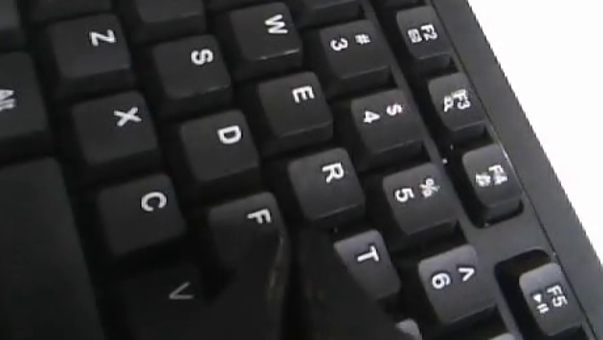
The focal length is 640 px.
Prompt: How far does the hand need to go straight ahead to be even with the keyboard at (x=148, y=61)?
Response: 3.6 centimetres.

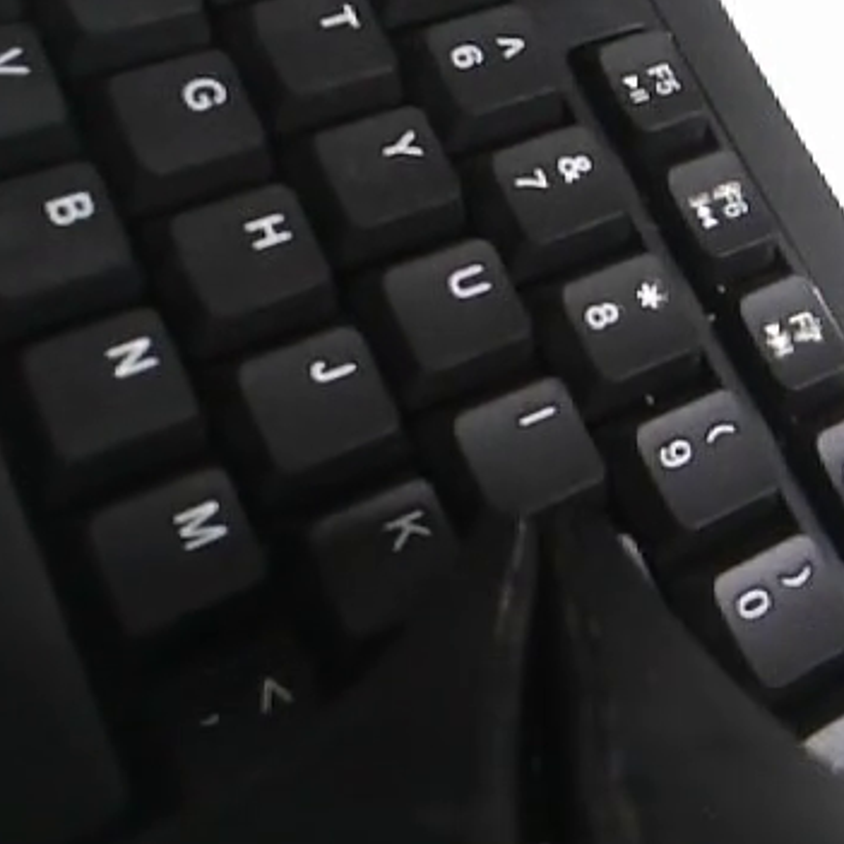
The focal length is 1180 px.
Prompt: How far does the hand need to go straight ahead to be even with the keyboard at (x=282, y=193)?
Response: 3.4 centimetres.

